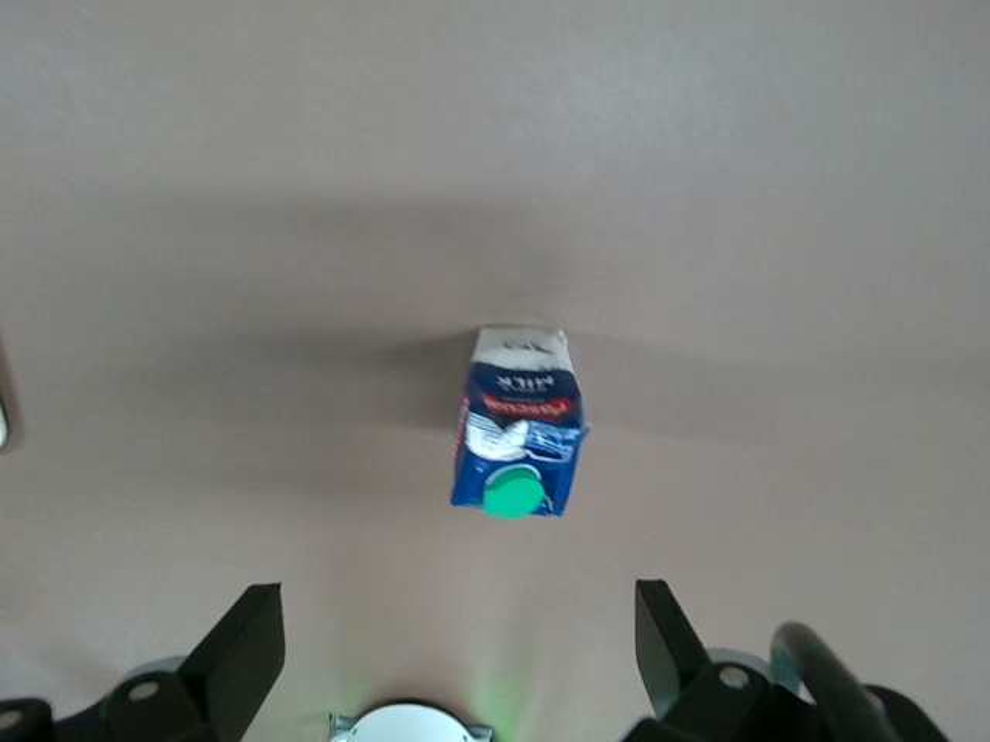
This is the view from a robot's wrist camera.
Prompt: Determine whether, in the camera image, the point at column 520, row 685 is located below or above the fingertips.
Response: below

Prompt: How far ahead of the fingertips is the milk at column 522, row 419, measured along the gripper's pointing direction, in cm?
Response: around 17.0 centimetres

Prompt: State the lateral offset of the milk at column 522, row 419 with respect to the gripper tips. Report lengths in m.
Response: right 0.025 metres

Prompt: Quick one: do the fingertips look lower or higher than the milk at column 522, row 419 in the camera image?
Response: lower

